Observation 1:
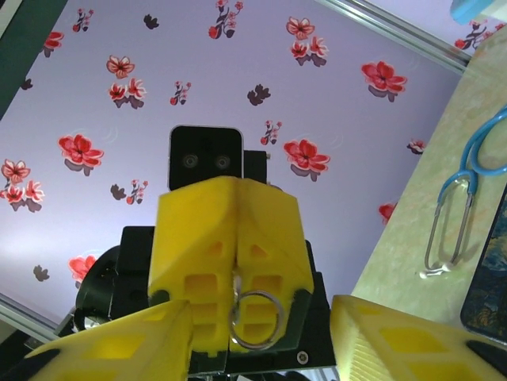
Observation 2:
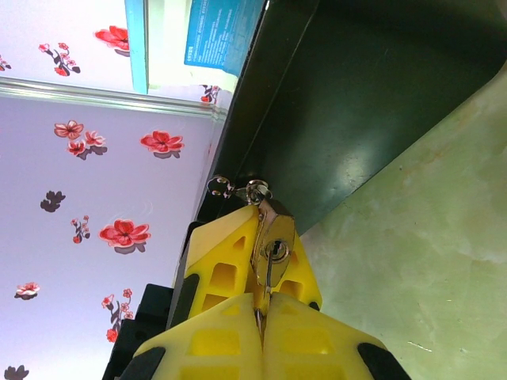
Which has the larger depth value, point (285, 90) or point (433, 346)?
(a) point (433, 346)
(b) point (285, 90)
a
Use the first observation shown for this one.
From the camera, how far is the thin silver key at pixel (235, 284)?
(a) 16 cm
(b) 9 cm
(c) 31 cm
b
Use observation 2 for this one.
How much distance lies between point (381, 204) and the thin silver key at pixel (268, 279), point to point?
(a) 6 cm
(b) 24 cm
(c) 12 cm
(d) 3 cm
c
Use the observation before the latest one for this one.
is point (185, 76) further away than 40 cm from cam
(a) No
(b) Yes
b
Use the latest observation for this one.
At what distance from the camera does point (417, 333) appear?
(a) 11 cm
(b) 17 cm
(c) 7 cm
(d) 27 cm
b
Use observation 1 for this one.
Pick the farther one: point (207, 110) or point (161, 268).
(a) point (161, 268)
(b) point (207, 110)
b
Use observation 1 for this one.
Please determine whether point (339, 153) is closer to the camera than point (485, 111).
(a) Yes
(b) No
b
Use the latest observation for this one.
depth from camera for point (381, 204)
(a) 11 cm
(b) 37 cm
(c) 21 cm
c
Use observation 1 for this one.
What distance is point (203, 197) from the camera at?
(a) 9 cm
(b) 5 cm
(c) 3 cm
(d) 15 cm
a
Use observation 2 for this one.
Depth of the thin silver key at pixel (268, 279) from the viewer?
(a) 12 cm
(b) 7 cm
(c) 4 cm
a
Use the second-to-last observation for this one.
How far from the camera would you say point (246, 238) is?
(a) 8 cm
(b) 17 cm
a
